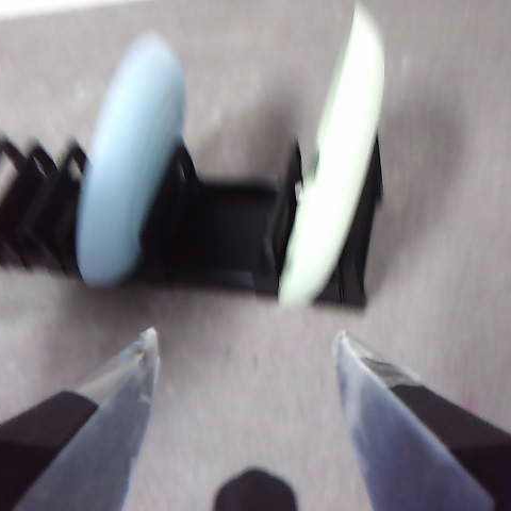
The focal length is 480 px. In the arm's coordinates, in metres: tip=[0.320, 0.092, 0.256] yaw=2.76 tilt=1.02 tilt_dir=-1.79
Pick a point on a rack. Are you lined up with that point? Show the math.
Rack: pixel (218, 229)
Going straight down, the gripper lands at: (333, 499)
Error right in the picture: about -0.085 m
Error up in the picture: about 0.237 m
Picture right, in the arm's axes = (cos(yaw), sin(yaw)) = (cos(2.76), sin(2.76)) = (-0.928, 0.372)
Picture up, in the arm's axes = (-sin(yaw), cos(yaw)) = (-0.372, -0.928)
Move = error right * picture right + error up * picture up = -0.085 * (-0.928, 0.372) + 0.237 * (-0.372, -0.928) = (-0.009, -0.252) m
New position = tip + move = (0.320, 0.092) + (-0.009, -0.252) = (0.311, -0.160) m
Length of the move = sqrt((-0.009)^2 + (-0.252)^2) = 0.252 m
Lined up (within 0.02 m)? 0.252 >= 0.02, so no
